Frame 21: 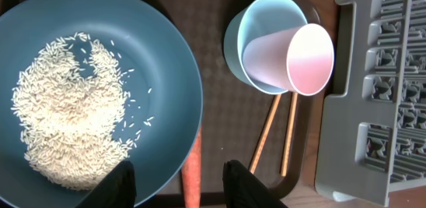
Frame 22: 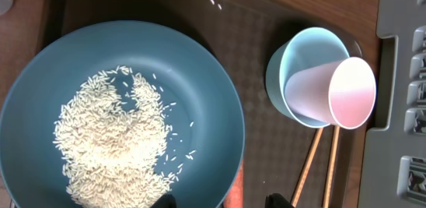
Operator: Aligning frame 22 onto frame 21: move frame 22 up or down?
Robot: up
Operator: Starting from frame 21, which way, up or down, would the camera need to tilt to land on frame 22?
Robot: up
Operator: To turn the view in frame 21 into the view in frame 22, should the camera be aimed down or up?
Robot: up
